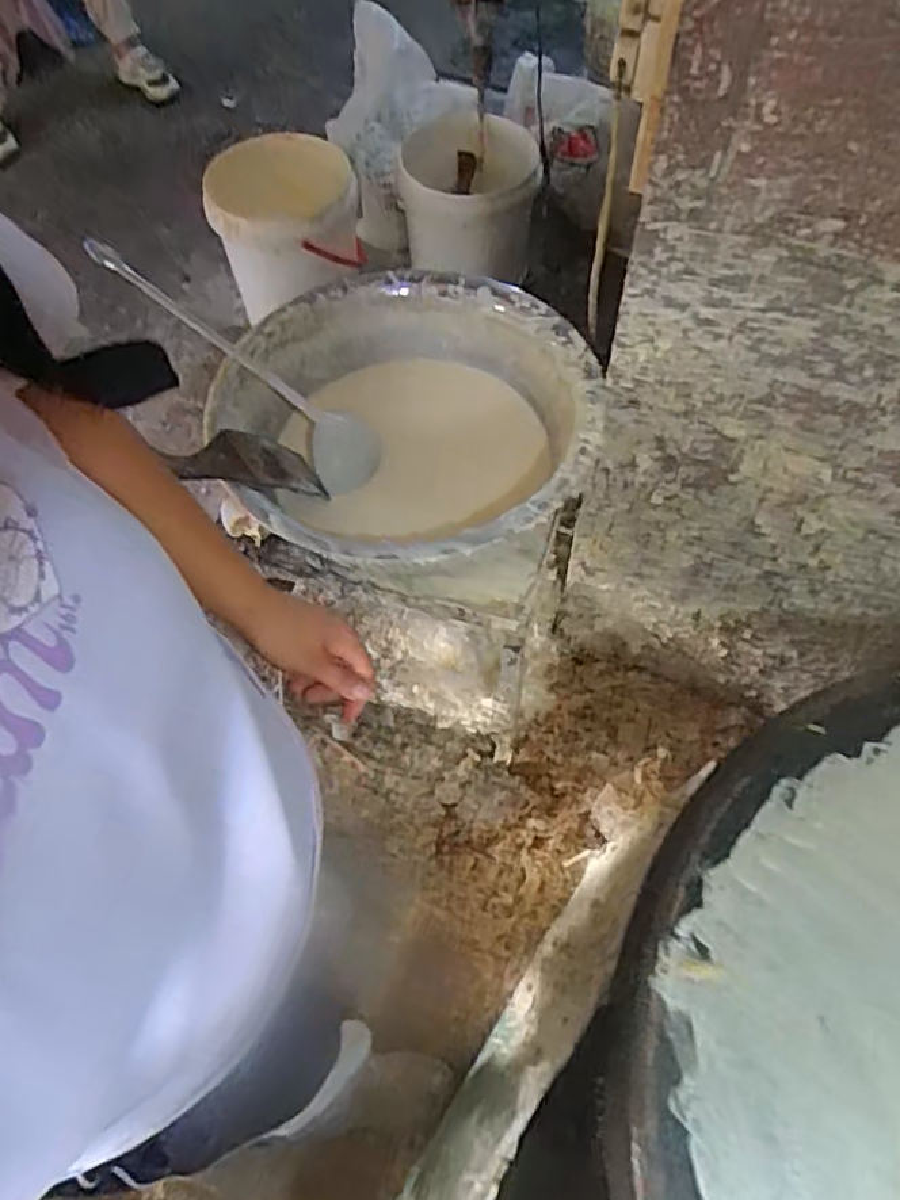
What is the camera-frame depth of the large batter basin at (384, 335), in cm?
91.5
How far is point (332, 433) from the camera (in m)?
0.884
